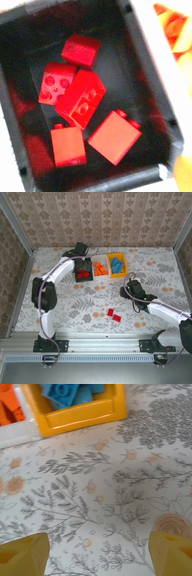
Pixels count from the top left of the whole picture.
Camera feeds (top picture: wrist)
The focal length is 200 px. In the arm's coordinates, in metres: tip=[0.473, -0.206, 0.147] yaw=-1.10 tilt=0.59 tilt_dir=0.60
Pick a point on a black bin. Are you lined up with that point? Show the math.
Black bin: at (3, 97)
Going straight down, the gripper lands at: (89, 142)
Offset right in the picture ≈ -0.063 m
Offset up in the picture ≈ 0.039 m
Picture right, in the arm's axes = (cos(yaw), sin(yaw)) = (cos(-1.10), sin(-1.10)) = (0.454, -0.891)
Picture up, in the arm's axes = (-sin(yaw), cos(yaw)) = (0.891, 0.454)
Move = offset right × picture right + offset up × picture up = -0.063 × (0.454, -0.891) + 0.039 × (0.891, 0.454) = (0.006, 0.074) m
Target = tip + move = (0.473, -0.206) + (0.006, 0.074) = (0.479, -0.132) m
Length of the move = √(0.006² + 0.074²) = 0.074 m
Lined up (within 0.02 m)? 0.074 ≥ 0.02, so no
